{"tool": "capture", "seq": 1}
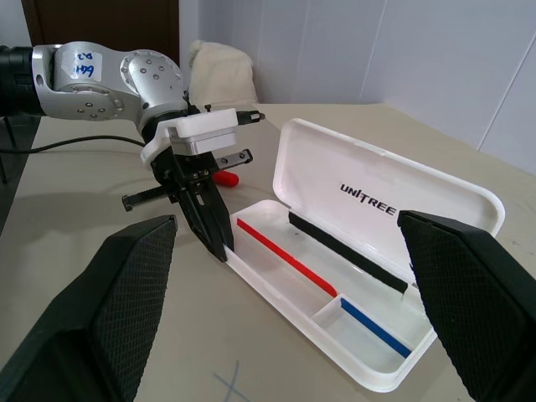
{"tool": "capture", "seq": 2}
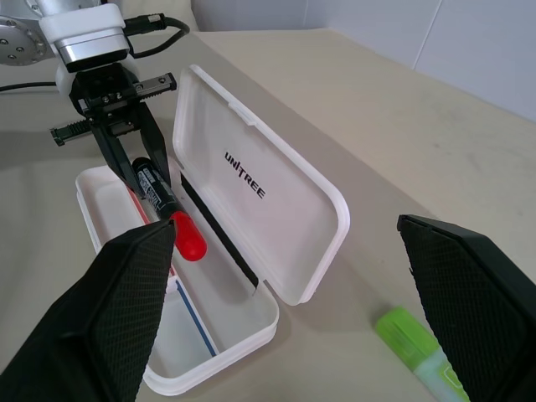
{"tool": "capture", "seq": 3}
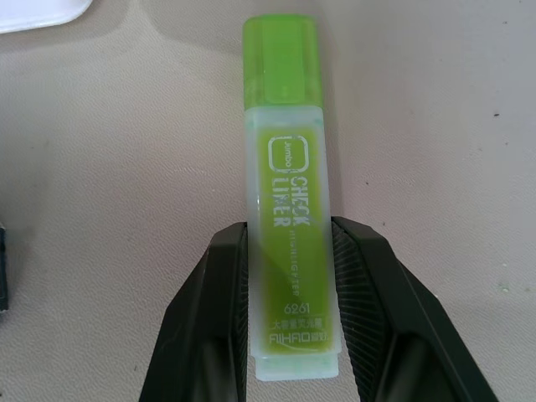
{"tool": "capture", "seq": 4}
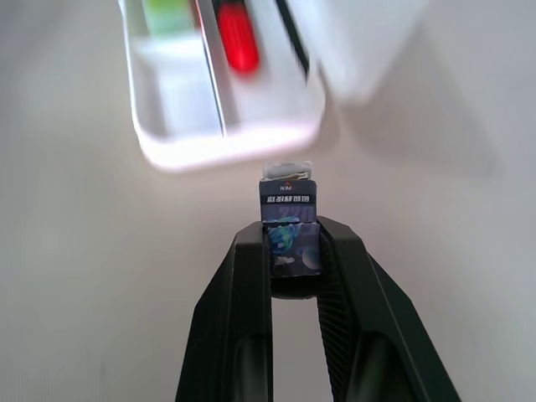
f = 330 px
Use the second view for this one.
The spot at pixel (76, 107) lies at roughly 24.6 cm from the camera.
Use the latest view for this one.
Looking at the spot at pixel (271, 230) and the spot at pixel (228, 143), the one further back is the spot at pixel (228, 143).
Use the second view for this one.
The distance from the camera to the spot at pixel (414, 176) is 39.7 cm.
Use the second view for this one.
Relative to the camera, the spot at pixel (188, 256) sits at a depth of 21.9 cm.
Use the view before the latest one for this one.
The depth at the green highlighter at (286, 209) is 9.0 cm.
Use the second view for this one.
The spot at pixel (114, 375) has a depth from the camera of 6.2 cm.
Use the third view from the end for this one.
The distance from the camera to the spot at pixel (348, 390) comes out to 20.3 cm.
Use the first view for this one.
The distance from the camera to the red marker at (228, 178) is 42.9 cm.
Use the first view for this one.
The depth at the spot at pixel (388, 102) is 87.5 cm.
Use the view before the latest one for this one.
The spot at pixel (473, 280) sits 10.6 cm from the camera.
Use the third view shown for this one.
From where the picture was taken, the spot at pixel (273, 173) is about 9.2 cm away.
